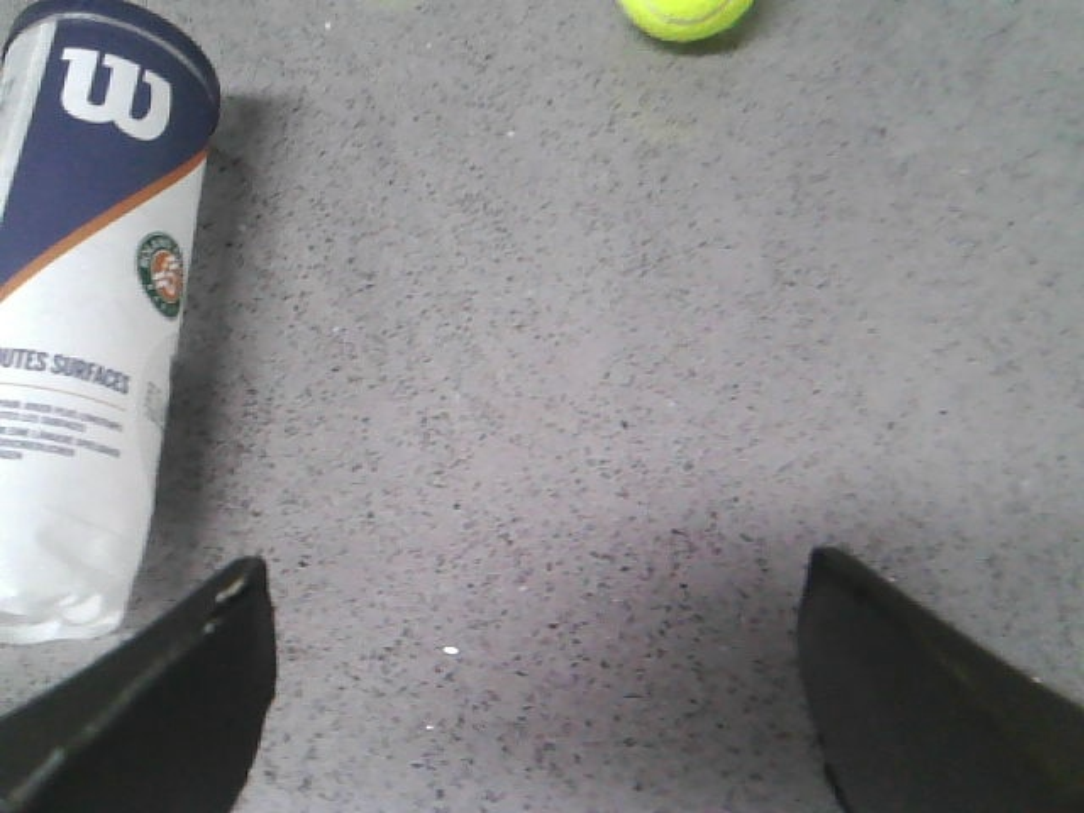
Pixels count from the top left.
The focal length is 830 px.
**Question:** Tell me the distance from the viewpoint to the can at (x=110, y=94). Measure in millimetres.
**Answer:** 293 millimetres

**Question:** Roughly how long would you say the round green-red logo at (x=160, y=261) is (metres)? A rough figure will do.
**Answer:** 0.03 metres

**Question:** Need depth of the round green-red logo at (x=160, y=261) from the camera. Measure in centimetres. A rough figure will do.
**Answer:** 29 centimetres

